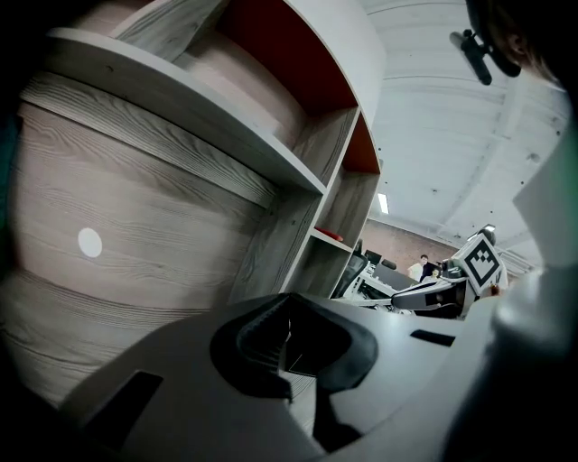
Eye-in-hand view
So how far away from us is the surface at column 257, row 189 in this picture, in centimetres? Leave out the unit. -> 26
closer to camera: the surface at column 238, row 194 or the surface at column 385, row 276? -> surface at column 238, row 194
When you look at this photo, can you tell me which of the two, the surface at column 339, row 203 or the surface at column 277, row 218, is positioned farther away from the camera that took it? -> surface at column 339, row 203
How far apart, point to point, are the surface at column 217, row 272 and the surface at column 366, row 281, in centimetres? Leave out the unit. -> 240
